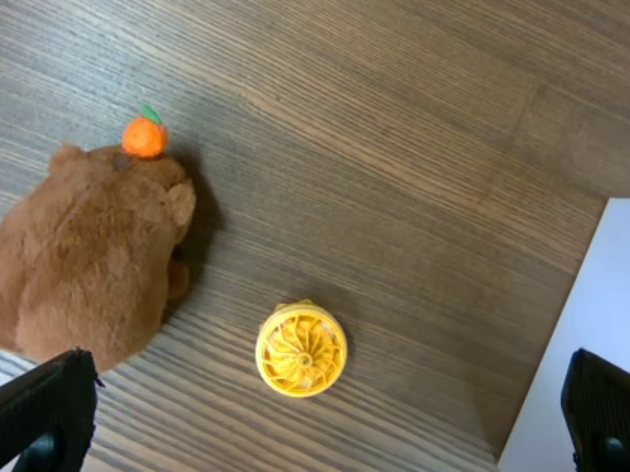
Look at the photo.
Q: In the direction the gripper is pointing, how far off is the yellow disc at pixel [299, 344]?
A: 13.6 cm.
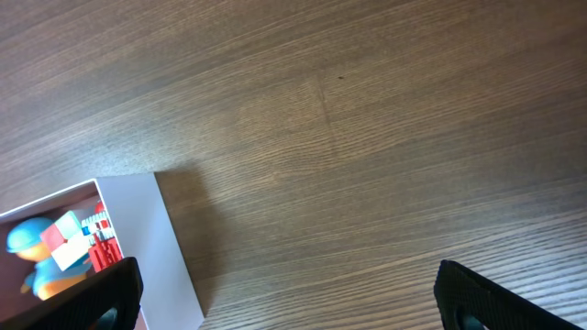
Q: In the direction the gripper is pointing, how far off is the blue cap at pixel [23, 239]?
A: 19.2 cm.
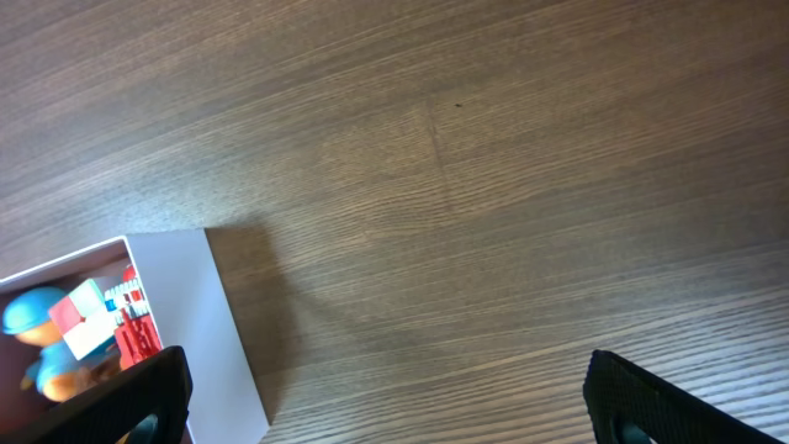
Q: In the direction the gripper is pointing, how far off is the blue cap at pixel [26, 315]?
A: 19.3 cm.
